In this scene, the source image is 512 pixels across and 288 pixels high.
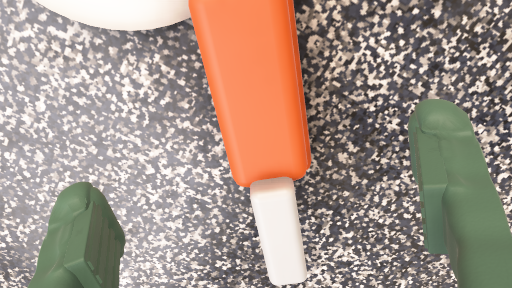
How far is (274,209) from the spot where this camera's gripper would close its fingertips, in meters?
0.115

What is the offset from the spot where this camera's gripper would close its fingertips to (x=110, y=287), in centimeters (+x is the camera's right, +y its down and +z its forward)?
(-4.1, 2.9, -2.4)

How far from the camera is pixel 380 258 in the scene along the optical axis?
0.364 m

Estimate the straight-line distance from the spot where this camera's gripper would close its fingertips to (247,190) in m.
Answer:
0.197

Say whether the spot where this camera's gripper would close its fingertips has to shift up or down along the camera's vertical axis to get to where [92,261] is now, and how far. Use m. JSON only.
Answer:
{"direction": "down", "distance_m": 0.020}

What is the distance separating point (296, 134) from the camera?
0.774 ft

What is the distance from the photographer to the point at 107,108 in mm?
297

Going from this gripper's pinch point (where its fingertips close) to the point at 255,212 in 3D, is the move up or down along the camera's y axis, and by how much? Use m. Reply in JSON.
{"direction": "down", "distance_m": 0.032}

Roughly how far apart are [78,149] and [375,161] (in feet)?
0.770

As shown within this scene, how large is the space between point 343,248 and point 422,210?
0.277 metres

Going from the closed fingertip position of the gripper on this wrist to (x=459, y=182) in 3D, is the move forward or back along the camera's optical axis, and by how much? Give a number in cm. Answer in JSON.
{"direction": "back", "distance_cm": 4.5}

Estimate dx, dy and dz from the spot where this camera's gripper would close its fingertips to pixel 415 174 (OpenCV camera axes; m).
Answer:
(0.050, -0.002, -0.010)

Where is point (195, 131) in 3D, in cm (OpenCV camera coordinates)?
(-4.6, -1.0, 30.6)

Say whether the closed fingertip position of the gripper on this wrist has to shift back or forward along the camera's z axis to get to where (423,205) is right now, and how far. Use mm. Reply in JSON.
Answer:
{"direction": "back", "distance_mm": 39}

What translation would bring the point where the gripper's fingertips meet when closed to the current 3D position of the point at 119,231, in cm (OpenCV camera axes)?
(-4.7, 1.9, 0.2)

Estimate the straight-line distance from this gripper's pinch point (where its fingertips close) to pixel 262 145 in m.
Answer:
0.103

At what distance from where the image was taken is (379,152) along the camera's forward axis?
12.37 inches

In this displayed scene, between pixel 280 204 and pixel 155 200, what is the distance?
135 millimetres

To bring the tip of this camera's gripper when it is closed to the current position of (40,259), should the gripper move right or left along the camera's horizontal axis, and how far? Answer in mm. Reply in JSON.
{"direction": "left", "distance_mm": 59}

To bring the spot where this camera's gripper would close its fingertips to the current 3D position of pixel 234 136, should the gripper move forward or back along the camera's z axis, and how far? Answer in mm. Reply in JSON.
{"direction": "forward", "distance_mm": 99}
